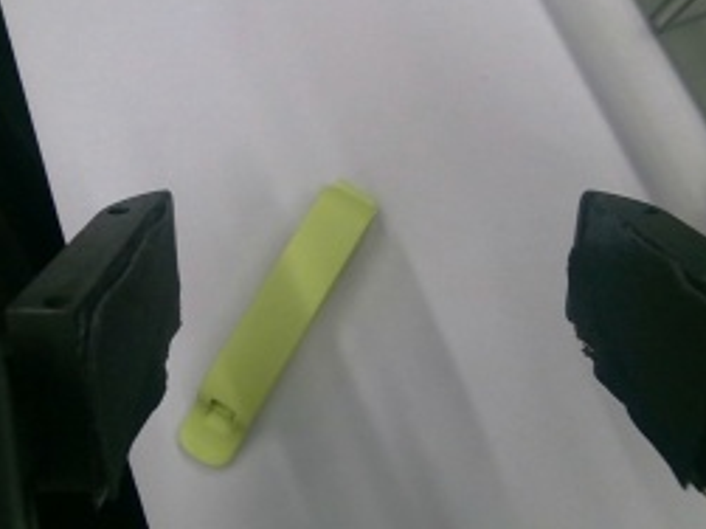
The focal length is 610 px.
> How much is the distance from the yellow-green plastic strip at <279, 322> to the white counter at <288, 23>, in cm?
Around 7.7 cm.
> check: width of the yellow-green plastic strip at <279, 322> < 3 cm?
yes
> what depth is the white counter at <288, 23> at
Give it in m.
0.159 m or so.
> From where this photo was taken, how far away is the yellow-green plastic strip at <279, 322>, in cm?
Looks like 12.9 cm.
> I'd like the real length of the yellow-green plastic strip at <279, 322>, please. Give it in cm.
Roughly 6.8 cm.
